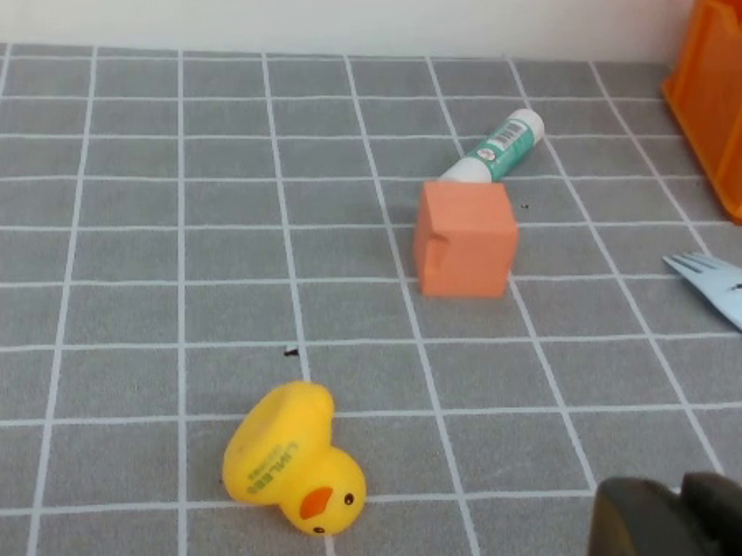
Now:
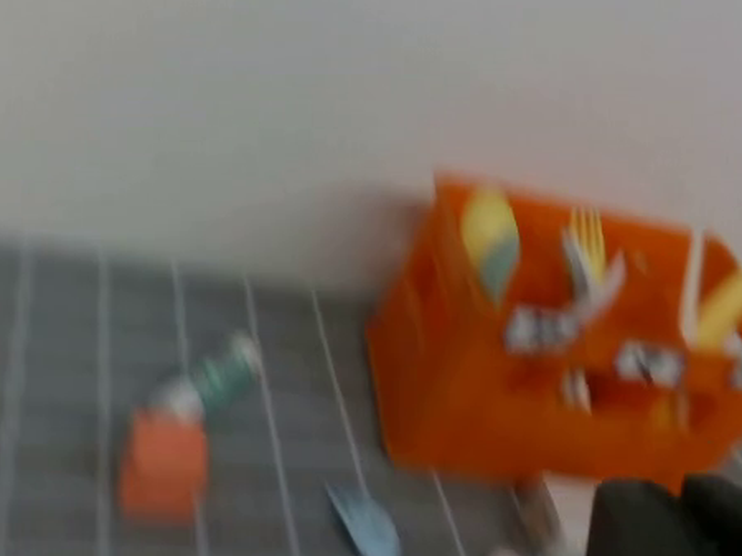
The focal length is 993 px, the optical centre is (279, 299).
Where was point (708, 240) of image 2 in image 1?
out of view
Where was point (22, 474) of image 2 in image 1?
[308, 263]
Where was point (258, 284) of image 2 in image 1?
[524, 63]
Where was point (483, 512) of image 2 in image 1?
out of view
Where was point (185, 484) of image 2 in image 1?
[498, 245]
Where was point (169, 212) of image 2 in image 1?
out of view
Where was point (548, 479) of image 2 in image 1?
out of view
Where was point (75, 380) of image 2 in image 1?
[342, 172]
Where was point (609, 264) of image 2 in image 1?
out of view
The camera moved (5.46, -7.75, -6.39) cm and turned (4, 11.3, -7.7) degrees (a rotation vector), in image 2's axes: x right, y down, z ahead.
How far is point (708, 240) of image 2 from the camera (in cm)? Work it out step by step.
Same point in image 1: out of view, so can't triangulate
Depth by eye ≈ 66.2 cm
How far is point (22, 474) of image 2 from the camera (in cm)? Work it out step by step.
Same point in image 1: (308, 263)
Lens distortion: small
Without the rotation = (308, 263) rotated by (-4, -11.3, 7.7) degrees = (111, 323)
Shift in y = 323 − 474 = -151 px
Pixels from centre = 323 − 299 = 24 px
Depth = (focal length × move down − pixels from centre × move ahead) ÷ shift = (993 × (-7.75) − 24 × (-6.39)) ÷ (-151) = (-7695.75 − (-153.36)) ÷ (-151) = -7542.39 ÷ (-151) = 49.9 cm
